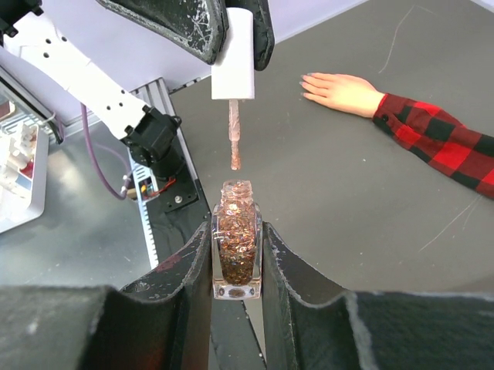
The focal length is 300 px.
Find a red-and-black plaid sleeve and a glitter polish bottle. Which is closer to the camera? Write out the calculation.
Red-and-black plaid sleeve: at (460, 152), depth ≈ 46.5 cm
Glitter polish bottle: at (235, 221), depth ≈ 12.0 cm
Depths: 12.0 < 46.5
Answer: glitter polish bottle
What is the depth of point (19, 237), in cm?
63.1
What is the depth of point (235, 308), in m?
0.454
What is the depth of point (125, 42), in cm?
69.9
